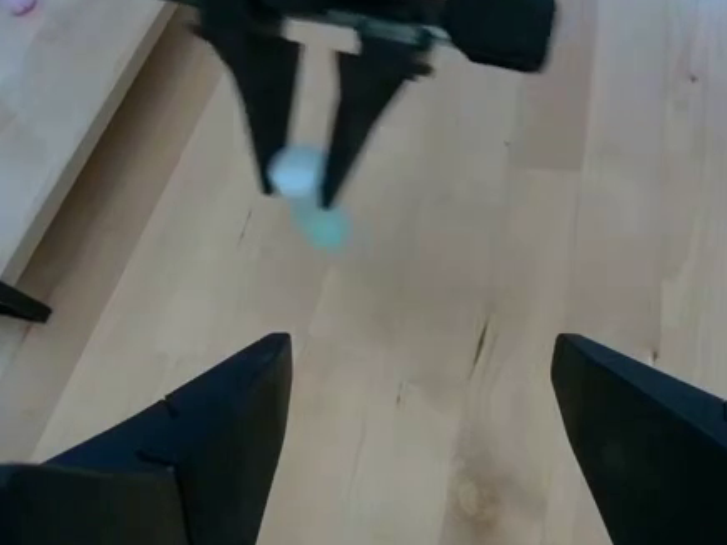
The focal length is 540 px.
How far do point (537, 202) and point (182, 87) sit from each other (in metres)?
0.299

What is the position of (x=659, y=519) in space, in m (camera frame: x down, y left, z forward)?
(0.034, -0.040, 0.072)

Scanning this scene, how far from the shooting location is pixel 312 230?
28.1cm

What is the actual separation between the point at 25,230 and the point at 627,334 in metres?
0.361

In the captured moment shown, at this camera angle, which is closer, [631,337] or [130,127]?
[631,337]

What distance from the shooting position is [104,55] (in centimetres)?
40.8

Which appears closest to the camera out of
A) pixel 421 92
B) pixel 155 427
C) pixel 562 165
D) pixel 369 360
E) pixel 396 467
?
pixel 155 427

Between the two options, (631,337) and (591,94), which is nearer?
(631,337)

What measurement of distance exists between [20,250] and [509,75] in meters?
0.346

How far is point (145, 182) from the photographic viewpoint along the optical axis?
0.400m

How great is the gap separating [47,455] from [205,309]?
12.1cm

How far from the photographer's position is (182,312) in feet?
1.116

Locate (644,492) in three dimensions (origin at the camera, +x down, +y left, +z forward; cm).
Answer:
(3.1, -4.0, 7.6)

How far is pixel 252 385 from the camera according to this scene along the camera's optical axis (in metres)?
0.084

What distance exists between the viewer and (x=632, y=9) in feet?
1.295

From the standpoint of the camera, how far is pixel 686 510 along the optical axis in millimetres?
67

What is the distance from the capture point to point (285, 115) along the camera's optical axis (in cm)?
25.3

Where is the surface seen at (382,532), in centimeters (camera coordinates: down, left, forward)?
(12.6, -0.9, 26.0)

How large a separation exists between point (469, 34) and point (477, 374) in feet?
0.564

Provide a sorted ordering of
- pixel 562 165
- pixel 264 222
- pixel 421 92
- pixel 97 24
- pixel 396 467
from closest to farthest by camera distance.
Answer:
1. pixel 396 467
2. pixel 562 165
3. pixel 264 222
4. pixel 421 92
5. pixel 97 24

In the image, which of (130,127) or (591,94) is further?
(130,127)

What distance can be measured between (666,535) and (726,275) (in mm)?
269

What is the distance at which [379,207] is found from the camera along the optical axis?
35.1 centimetres
